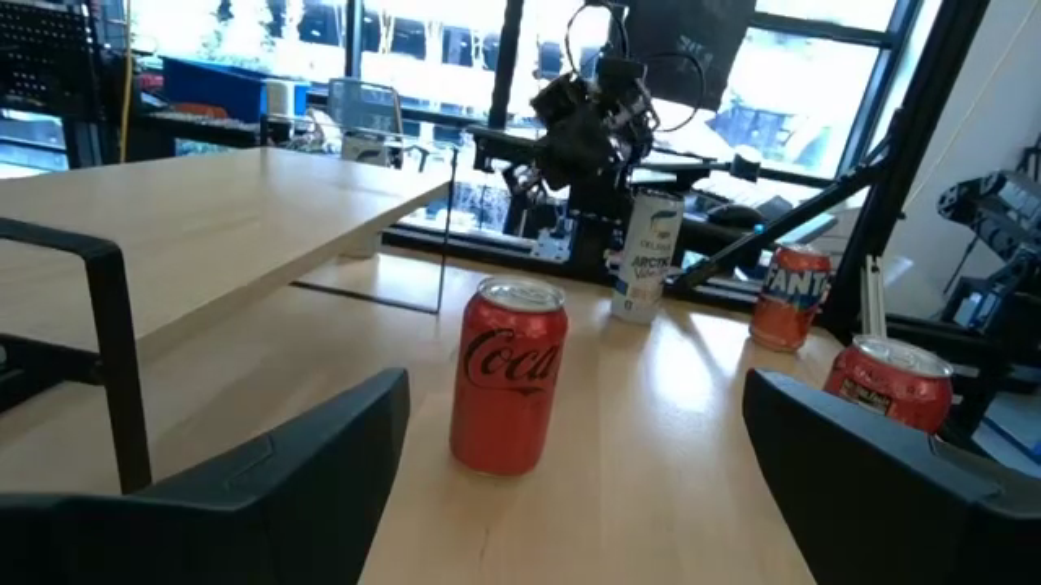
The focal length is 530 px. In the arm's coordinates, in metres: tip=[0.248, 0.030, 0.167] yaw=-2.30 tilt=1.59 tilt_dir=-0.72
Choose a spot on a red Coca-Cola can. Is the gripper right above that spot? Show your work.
Red Coca-Cola can: pixel (514, 317)
Spot straight below the gripper: below the image
Offset right in the image: about -0.008 m
Offset up in the image: about 0.185 m
Image right, in the arm's axes = (cos(yaw), sin(yaw)) = (cos(-2.30), sin(-2.30)) = (-0.666, -0.746)
Image up, in the arm's axes = (-sin(yaw), cos(yaw)) = (0.746, -0.666)
Move = offset right * image right + offset up * image up = -0.008 * (-0.666, -0.746) + 0.185 * (0.746, -0.666) = (0.143, -0.117) m
New position = tip + move = (0.248, 0.030) + (0.143, -0.117) = (0.391, -0.087) m
Length of the move = sqrt(0.143^2 + (-0.117)^2) = 0.185 m
Lined up (within 0.02 m)? 0.185 >= 0.02, so no
